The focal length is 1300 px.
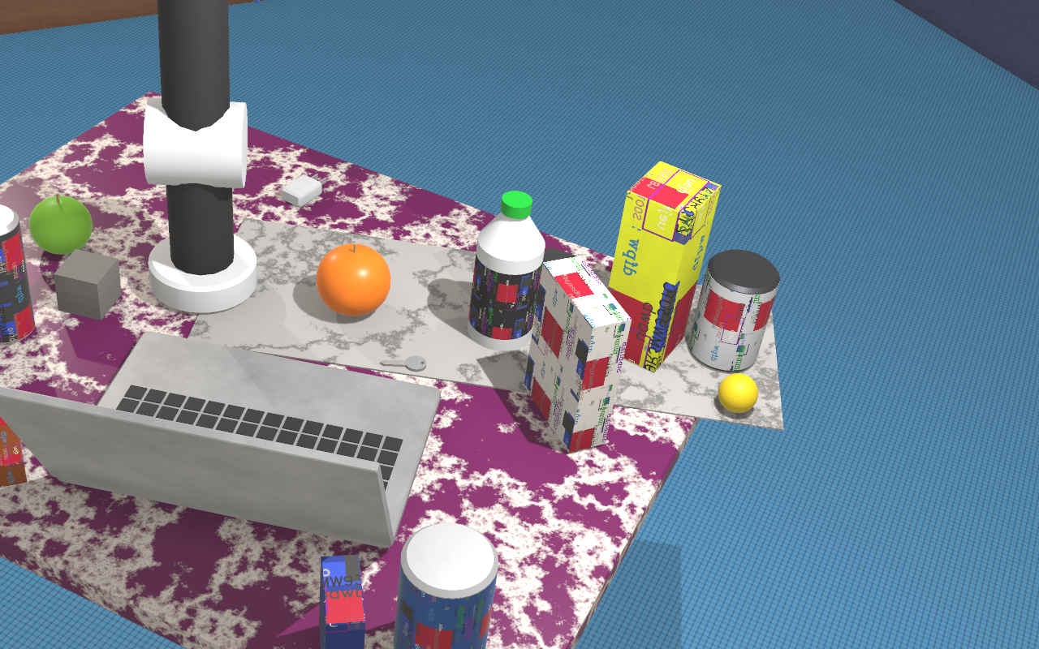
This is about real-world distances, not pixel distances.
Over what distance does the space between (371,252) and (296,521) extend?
0.336m

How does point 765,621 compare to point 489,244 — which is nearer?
point 489,244

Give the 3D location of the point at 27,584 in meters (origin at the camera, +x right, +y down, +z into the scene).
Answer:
(-0.778, 0.411, 2.046)

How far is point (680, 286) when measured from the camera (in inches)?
50.77

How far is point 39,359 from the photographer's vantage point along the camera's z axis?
4.107ft

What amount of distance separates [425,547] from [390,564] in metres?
0.136

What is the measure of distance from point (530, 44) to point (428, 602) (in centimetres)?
294.0

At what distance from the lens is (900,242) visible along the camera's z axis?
10.233 ft

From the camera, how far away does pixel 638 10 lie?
397.9 cm

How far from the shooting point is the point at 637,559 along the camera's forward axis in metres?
2.233

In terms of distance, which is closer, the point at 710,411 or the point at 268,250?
the point at 710,411

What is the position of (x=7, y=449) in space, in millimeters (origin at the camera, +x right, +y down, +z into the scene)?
(-443, 108, 1120)

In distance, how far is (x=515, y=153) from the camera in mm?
3235

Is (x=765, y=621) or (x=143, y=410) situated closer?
(x=143, y=410)

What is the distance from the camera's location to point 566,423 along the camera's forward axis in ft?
4.015

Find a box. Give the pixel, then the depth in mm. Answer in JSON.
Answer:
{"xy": [341, 603], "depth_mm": 960}

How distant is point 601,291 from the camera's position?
117.7 centimetres

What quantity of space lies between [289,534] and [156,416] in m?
0.182

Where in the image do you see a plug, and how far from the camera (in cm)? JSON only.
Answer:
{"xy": [302, 190], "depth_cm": 149.9}
